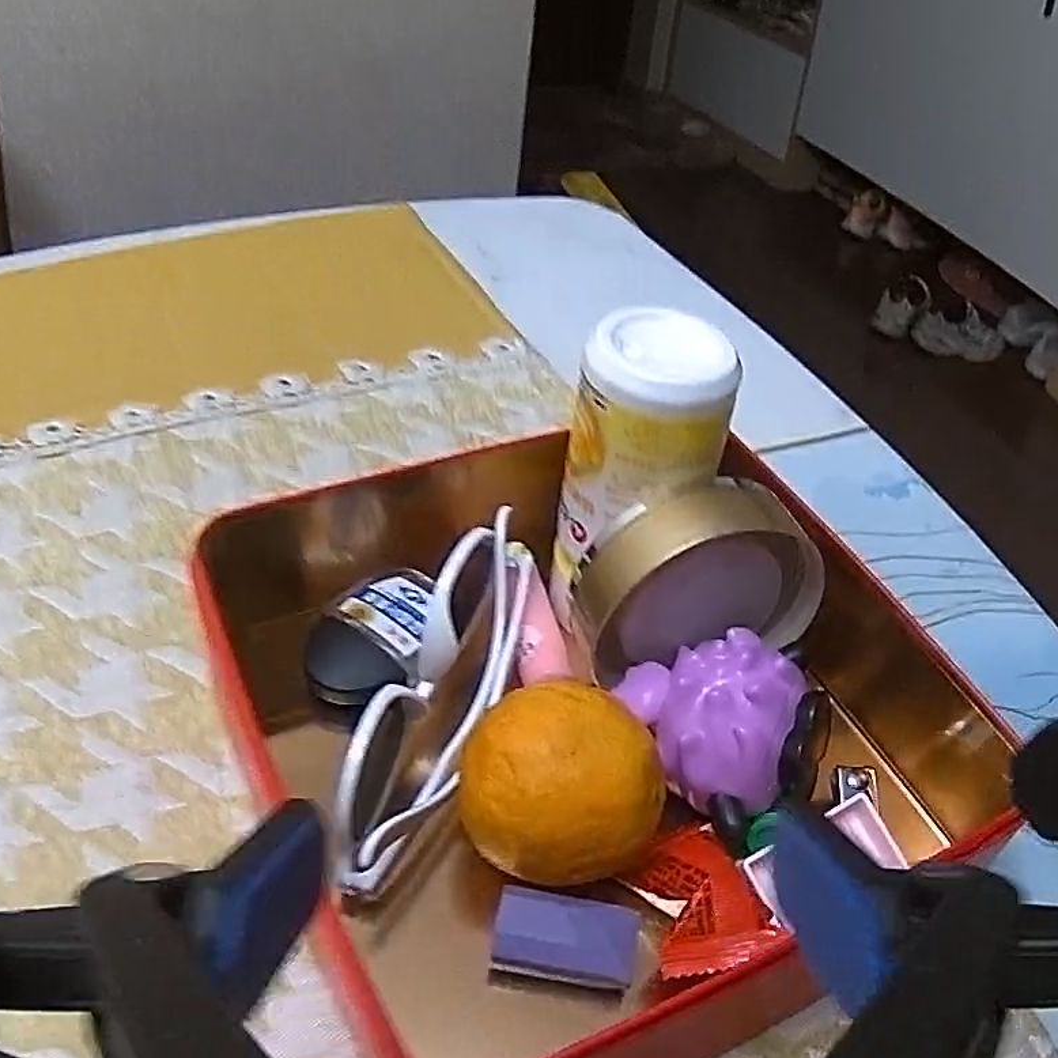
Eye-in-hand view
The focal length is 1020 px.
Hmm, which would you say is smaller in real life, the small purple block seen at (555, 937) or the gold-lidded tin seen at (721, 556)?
The small purple block
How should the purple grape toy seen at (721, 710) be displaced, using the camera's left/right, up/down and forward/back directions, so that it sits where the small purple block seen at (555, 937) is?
Left 45 millimeters / down 56 millimeters / back 23 millimeters
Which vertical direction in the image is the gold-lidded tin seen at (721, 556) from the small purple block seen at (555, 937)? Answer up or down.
Up
